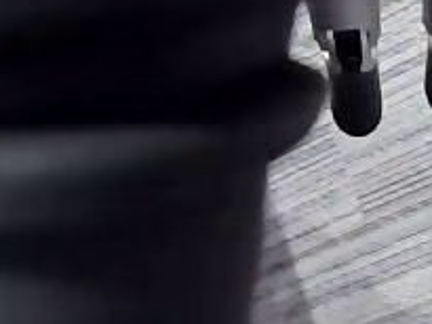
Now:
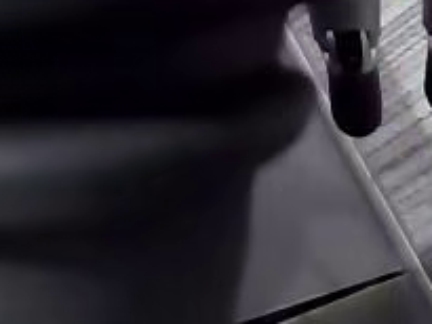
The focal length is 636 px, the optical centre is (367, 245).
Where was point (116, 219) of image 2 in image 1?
on the gripper
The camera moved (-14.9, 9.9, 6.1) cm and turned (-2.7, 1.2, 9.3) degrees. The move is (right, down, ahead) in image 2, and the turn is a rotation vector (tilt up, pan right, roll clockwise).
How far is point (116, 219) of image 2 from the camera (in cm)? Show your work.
In image 1: it moves with the camera, so can't triangulate
Estimated depth ≈ 5.2 cm
